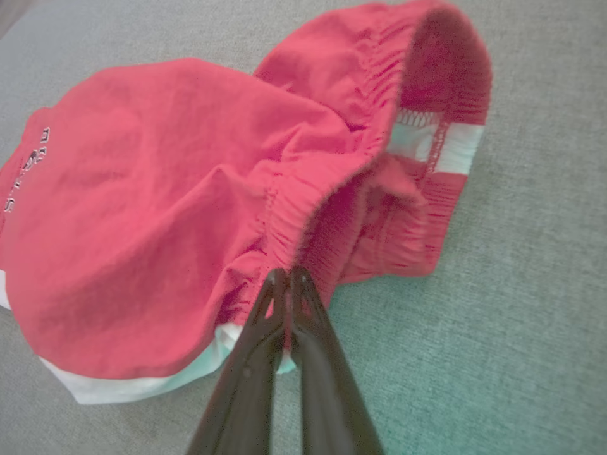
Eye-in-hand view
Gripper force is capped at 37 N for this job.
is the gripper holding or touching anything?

Looks like it's at the red fabric's edge; can't tell if it's gripped

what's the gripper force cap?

37 N

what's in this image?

A wrist-camera view of a crumpled piece of clothing lying on a grey-green fabric surface, with dark gripper fingers at the bottom edge.

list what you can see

A red garment with white trim, a grey-green textured surface and dark gripper fingers.

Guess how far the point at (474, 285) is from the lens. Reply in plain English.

Roughly 126 mm from the viewpoint.

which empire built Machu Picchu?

The Inca Empire

